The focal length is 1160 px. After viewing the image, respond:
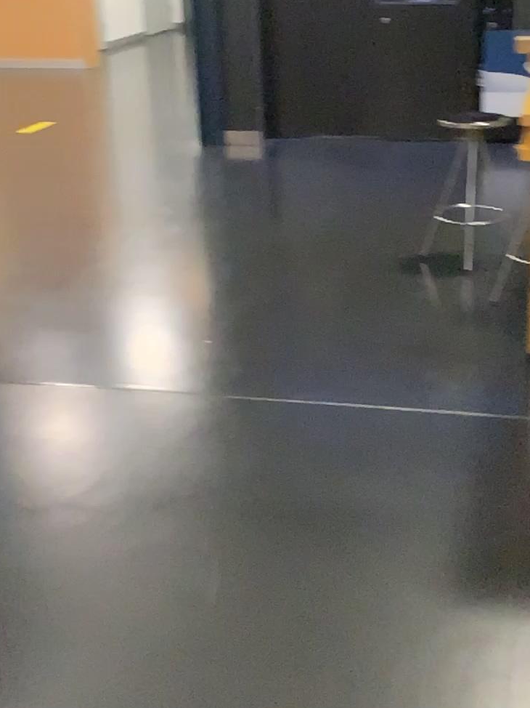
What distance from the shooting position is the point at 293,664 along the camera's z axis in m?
2.33

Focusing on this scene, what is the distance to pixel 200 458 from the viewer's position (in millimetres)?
3185

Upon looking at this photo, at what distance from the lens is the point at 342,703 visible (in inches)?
87.4

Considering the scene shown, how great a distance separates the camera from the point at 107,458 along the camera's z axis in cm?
322

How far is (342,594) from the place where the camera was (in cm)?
255

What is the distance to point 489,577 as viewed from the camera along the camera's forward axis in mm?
2582

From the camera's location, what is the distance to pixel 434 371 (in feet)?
12.0

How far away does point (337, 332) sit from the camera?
13.2 feet

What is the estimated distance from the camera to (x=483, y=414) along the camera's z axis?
132 inches

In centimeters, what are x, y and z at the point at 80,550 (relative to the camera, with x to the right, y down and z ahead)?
(-43, 46, 277)

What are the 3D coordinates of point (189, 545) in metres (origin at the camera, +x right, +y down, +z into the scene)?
(-0.18, 0.45, 2.77)

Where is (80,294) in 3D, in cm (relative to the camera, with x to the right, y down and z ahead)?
(-71, -23, 452)
